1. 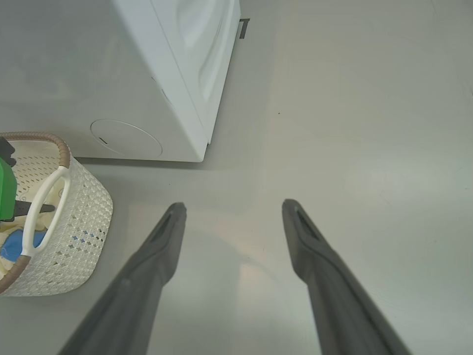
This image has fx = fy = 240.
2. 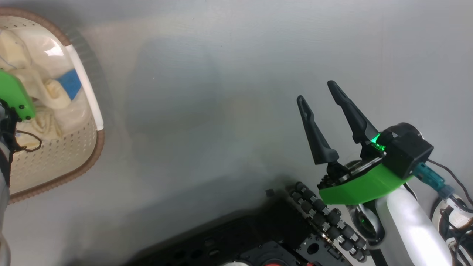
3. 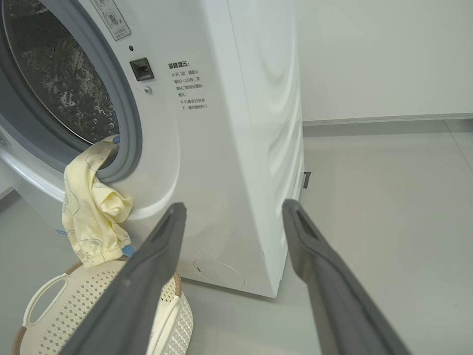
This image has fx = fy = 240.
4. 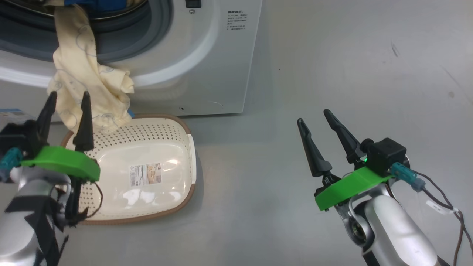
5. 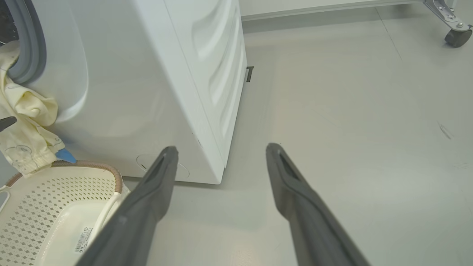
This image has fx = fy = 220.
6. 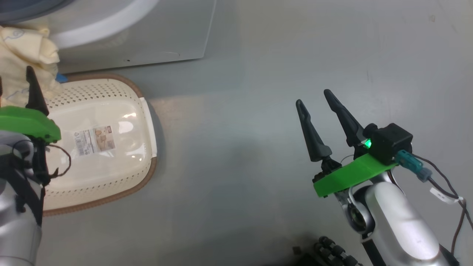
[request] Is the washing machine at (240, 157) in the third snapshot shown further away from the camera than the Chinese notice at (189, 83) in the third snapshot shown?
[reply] yes
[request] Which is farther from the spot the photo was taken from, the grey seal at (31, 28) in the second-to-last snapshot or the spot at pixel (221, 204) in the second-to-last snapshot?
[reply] spot at pixel (221, 204) in the second-to-last snapshot
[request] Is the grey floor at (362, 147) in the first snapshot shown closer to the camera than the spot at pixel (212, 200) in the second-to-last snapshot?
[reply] yes
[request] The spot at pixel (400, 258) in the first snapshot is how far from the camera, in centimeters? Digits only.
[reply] 31.2
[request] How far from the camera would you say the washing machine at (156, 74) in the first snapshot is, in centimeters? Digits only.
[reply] 24.6
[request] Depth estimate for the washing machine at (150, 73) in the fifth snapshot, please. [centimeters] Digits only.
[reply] 23.7
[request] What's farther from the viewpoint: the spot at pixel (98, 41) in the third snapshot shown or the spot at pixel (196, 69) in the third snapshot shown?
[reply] spot at pixel (98, 41) in the third snapshot shown
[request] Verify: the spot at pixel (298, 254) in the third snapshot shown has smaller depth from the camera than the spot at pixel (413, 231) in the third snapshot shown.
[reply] yes
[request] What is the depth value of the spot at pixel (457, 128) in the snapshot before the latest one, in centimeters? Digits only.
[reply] 47.0
